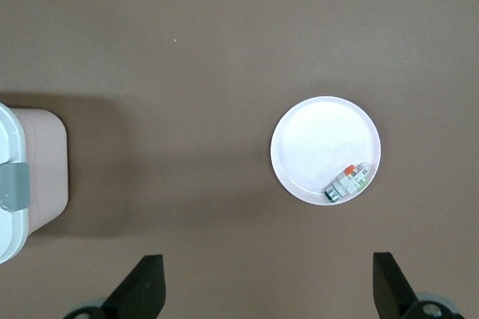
Prompt: I need the approach-axis distance from the fingertips to the pink plate at (313, 139). Report lengths in mm.
Response: 445mm.

Prompt: The pink plate at (313, 139): left or right of the hand?
Response: Right.

